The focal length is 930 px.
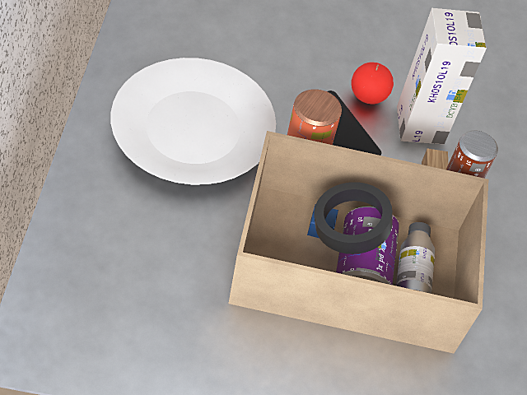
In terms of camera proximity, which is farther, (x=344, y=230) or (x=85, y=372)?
(x=344, y=230)

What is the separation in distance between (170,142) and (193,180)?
0.288ft

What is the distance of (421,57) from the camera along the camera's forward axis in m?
1.322

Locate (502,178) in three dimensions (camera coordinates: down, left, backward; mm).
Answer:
(-28, -357, -1391)

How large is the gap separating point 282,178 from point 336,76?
25.3 cm

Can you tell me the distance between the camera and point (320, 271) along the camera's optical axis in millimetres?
1118

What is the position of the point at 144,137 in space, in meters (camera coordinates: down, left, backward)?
(-0.088, 0.172, -1.350)

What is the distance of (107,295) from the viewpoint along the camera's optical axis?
1200 millimetres

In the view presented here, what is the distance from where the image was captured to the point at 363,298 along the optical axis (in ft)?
3.751

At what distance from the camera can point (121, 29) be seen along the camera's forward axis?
4.849ft

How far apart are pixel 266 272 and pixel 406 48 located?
1.856 feet

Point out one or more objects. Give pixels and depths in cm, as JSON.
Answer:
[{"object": "plate", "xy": [192, 120], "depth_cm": 138.1}, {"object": "bottle", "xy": [417, 259], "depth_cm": 123.0}]

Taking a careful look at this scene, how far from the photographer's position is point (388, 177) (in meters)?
1.257

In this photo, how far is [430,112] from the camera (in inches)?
53.37

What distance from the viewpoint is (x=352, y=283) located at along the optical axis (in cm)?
112.1

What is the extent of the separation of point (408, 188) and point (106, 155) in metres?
0.429

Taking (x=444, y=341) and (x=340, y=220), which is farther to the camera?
(x=340, y=220)

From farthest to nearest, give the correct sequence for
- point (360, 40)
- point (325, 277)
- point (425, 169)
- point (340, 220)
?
point (360, 40)
point (340, 220)
point (425, 169)
point (325, 277)
